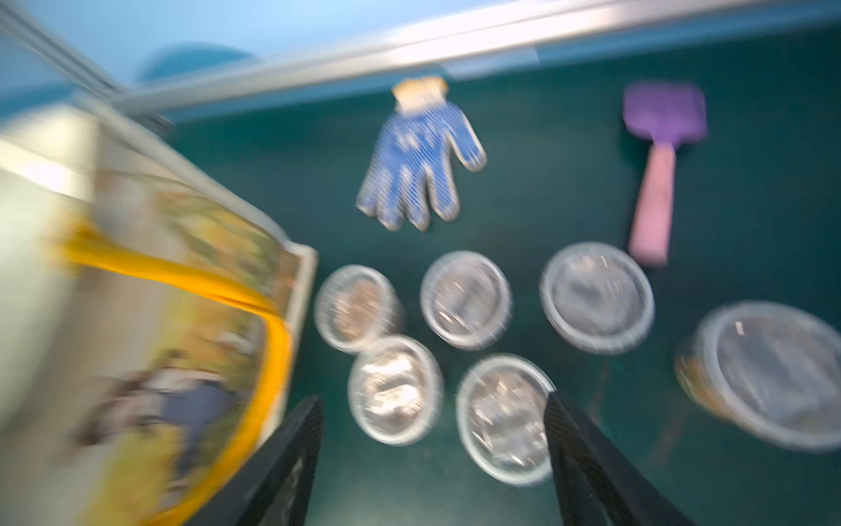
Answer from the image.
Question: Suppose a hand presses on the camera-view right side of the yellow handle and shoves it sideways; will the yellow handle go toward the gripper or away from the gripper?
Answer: Away from the gripper

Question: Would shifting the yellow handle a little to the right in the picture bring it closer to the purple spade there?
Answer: Yes

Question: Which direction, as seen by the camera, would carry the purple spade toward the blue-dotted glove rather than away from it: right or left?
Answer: Left

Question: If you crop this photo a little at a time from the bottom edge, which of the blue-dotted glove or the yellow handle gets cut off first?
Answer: The yellow handle

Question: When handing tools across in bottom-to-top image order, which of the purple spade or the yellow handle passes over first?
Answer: The yellow handle

